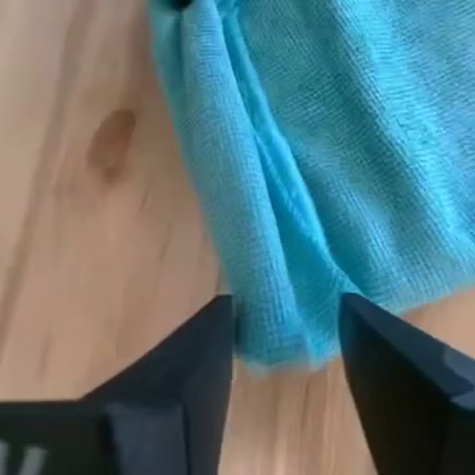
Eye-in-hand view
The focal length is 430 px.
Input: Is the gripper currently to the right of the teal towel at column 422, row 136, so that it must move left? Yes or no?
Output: No.
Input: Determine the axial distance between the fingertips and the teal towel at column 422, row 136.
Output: Approximately 39 millimetres.
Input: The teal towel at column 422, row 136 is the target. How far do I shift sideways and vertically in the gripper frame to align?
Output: Right by 44 millimetres / up by 39 millimetres.
